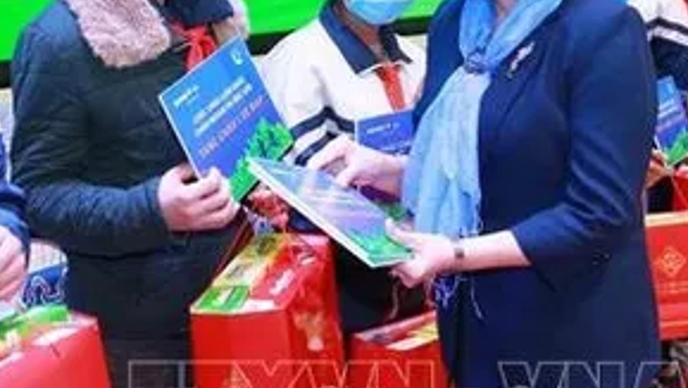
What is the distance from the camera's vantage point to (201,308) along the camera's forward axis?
1.90 m

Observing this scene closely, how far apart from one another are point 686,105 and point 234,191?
1.97 m

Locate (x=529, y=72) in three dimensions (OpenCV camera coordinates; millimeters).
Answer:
(242, -158, 1720)

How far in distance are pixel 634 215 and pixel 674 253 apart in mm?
1112

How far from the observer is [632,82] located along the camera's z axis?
1.68m

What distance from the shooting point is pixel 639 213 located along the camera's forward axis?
1746mm

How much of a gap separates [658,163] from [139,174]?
1.55 m

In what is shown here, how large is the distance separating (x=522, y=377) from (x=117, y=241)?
1.92 feet

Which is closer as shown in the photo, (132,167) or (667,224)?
(132,167)

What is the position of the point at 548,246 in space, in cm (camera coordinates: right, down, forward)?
(26, 7, 166)

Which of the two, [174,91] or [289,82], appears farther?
[289,82]

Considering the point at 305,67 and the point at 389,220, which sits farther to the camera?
the point at 305,67

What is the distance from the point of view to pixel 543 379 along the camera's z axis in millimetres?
1751

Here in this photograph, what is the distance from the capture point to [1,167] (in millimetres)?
1662

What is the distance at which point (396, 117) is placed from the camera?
7.53ft

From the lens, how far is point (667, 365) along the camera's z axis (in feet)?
12.3

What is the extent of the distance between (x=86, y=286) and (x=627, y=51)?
0.88 meters

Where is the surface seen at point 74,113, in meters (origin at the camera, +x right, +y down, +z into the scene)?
(-0.38, -0.11, 1.89)

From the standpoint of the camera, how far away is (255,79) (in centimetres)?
194

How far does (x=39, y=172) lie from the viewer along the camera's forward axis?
190 centimetres

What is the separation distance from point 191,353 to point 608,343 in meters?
0.66
